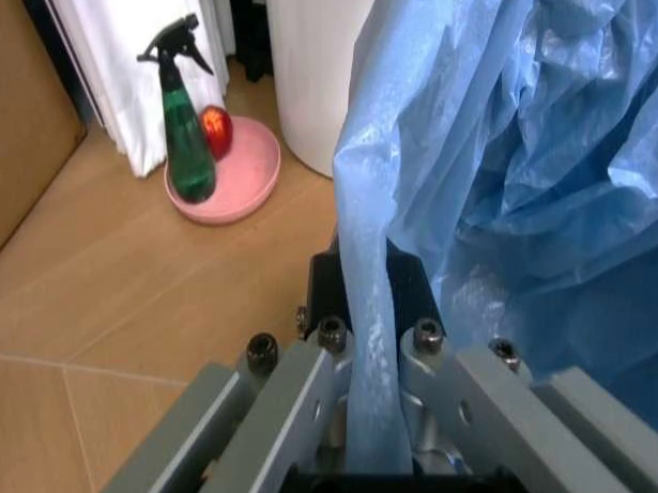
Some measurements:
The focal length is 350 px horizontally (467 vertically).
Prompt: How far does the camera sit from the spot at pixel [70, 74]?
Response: ~678 millimetres.

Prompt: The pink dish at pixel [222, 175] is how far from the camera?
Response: ~665 millimetres.

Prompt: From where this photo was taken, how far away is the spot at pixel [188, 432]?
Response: ~71 millimetres.

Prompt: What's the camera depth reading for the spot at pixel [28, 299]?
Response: ~533 millimetres.

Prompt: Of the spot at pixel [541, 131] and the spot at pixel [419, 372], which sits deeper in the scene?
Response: The spot at pixel [541, 131].

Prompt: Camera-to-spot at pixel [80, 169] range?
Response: ~673 millimetres.

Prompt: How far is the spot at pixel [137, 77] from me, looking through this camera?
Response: ~583 millimetres.

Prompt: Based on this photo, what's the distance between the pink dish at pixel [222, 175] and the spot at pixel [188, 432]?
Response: ~632 millimetres.

